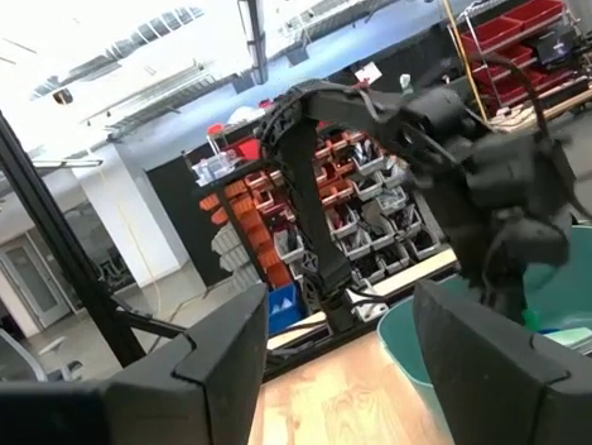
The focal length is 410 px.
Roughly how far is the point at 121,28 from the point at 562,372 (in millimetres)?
4327

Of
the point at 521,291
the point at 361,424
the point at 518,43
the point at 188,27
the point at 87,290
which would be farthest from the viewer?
the point at 518,43

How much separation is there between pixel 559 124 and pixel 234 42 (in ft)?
12.34

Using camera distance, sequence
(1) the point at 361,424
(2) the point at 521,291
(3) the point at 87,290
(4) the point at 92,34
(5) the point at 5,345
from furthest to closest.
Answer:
(4) the point at 92,34
(5) the point at 5,345
(3) the point at 87,290
(1) the point at 361,424
(2) the point at 521,291

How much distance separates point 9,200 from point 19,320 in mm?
1318

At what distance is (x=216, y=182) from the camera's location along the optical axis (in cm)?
273.0

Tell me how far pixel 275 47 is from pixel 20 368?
405.5 centimetres

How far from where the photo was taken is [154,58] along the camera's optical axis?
416.6 cm

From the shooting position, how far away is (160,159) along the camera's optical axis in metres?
4.99

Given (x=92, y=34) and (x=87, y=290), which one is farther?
(x=92, y=34)

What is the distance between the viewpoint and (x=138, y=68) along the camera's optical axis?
13.792ft

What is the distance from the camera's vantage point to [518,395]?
6.2cm

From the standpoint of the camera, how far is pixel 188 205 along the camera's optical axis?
4.80m

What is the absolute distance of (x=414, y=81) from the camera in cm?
469.7

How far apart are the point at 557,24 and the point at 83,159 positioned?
5.60 metres

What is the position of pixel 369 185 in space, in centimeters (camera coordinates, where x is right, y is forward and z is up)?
(42.2, 235.1, 21.3)

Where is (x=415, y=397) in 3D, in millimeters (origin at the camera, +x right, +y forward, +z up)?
(155, 521, -225)

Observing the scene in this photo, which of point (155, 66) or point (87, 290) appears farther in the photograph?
point (155, 66)

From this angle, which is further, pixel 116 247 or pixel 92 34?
pixel 116 247

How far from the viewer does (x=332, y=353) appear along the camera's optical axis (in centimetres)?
71.7

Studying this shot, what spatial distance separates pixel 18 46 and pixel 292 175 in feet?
12.47

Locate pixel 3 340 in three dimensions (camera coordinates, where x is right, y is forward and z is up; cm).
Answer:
(-212.1, 295.4, -85.5)

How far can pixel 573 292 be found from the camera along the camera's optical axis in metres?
0.50
